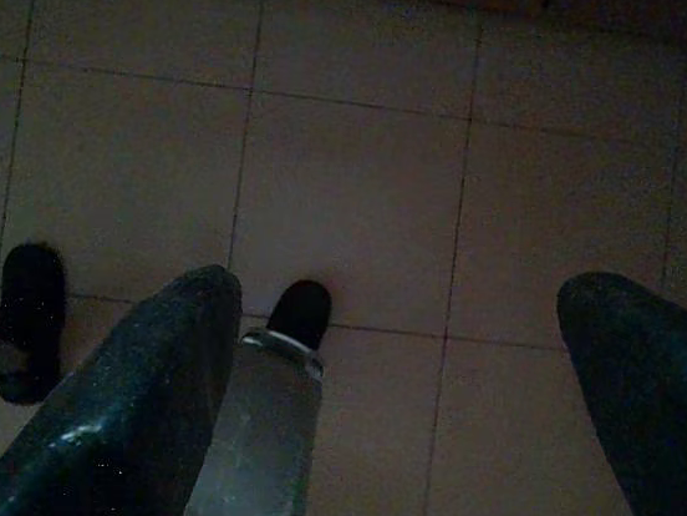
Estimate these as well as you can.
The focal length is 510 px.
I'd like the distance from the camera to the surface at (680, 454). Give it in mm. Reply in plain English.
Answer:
The distance from the camera to the surface at (680, 454) is 64 mm.
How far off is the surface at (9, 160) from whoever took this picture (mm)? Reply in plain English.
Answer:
From where the picture was taken, the surface at (9, 160) is about 635 mm away.
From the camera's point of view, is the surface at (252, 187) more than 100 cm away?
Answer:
no
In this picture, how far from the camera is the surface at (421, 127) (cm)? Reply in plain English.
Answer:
The surface at (421, 127) is at a depth of 66 cm.
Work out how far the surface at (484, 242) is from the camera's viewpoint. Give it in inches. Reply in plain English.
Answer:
From the lens, the surface at (484, 242) is about 27 in away.
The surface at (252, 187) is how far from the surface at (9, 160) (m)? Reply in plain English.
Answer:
A straight line from the surface at (9, 160) to the surface at (252, 187) would be 0.30 m long.
